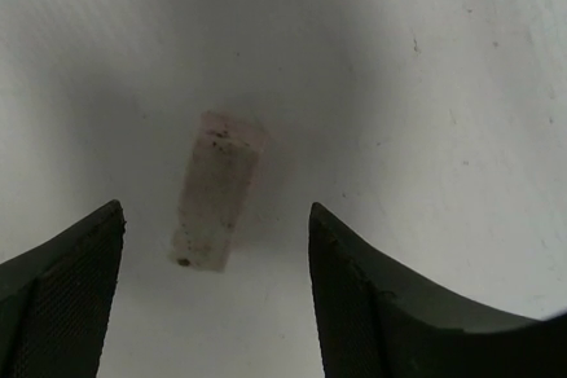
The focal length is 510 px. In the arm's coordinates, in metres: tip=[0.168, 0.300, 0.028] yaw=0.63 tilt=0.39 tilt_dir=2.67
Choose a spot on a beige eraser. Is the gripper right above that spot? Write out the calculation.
Beige eraser: pixel (228, 146)
Going straight down, the gripper lands at: (217, 205)
Gap right in the picture ≈ 0.004 m
Gap up in the picture ≈ 0.021 m
Picture right, in the arm's axes = (cos(yaw), sin(yaw)) = (cos(0.63), sin(0.63)) = (0.808, 0.589)
Picture up, in the arm's axes = (-sin(yaw), cos(yaw)) = (-0.589, 0.808)
Move = gap right · picture right + gap up · picture up = 0.004 · (0.808, 0.589) + 0.021 · (-0.589, 0.808) = (-0.009, 0.019) m
Goal = tip + move = (0.168, 0.300) + (-0.009, 0.019) = (0.159, 0.319) m
Length of the move = √((-0.009)² + 0.019²) = 0.021 m
Lined up (within 0.02 m)? 0.021 ≥ 0.02, so no
